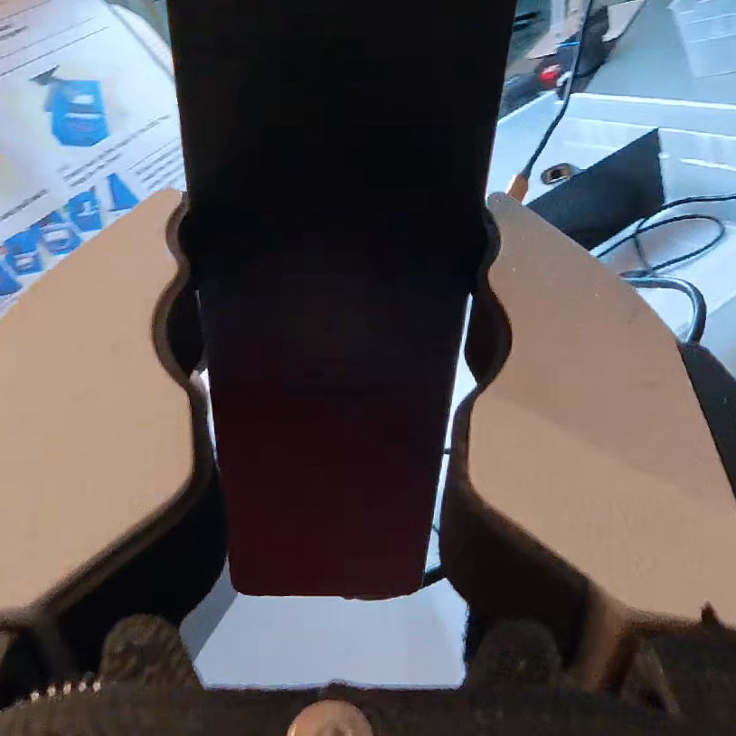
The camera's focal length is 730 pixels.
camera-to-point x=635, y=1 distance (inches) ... 51.8
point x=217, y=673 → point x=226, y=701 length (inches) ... 17.2
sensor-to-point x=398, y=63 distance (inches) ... 3.7
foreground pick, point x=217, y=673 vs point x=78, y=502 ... point x=78, y=502
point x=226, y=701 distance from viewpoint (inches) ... 2.2
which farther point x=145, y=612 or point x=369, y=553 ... point x=369, y=553
